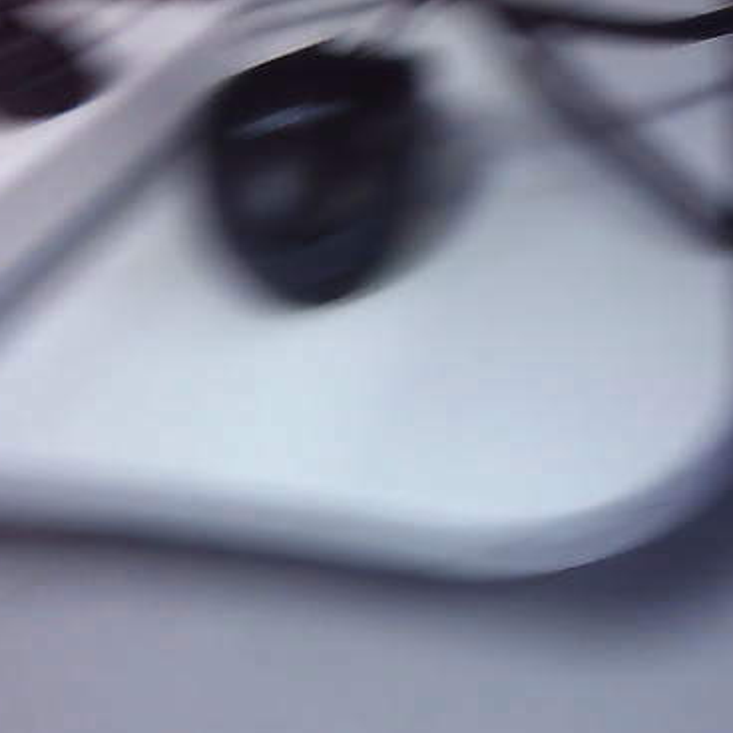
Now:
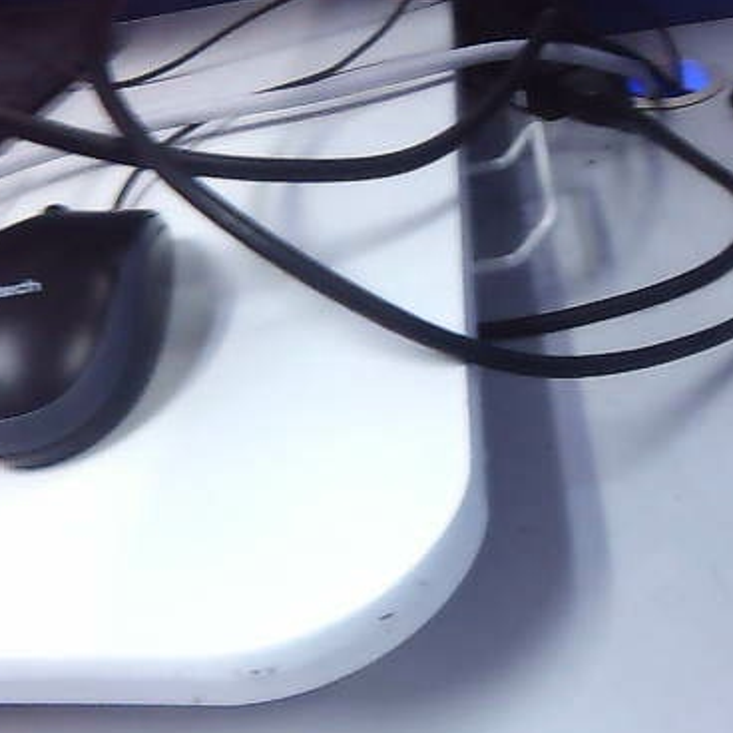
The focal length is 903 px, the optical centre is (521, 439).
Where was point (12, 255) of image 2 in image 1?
[294, 87]
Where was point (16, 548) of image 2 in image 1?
[282, 379]
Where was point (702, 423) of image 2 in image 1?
out of view
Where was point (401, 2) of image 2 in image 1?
out of view
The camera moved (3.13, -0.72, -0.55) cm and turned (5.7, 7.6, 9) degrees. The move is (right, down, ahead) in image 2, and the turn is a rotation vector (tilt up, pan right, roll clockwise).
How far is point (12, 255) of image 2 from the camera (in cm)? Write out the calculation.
Same point in image 1: (294, 87)
Lens distortion: small
Without the rotation = (294, 87) rotated by (-5.7, -7.6, -9) degrees = (124, 222)
Shift in x = 124 - 12 = 112 px
Pixels from centre = 124 - 521 = -397 px
Depth = (focal length × move right - pixels from centre × move ahead) / shift = (903 × 3.13 - (-397) × (-0.55)) / 112 = (2826.39 - 218.35) / 112 = 2608.04 / 112 = 23.3 cm
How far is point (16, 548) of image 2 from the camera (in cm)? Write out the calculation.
Same point in image 1: (282, 379)
Lens distortion: small
Without the rotation = (282, 379) rotated by (-5.7, -7.6, -9) degrees = (149, 518)
Shift in x = 149 - 16 = 133 px
Pixels from centre = 149 - 521 = -372 px
Depth = (focal length × move right - pixels from centre × move ahead) / shift = (903 × 3.13 - (-372) × (-0.55)) / 133 = (2826.39 - 204.6) / 133 = 2621.79 / 133 = 19.7 cm
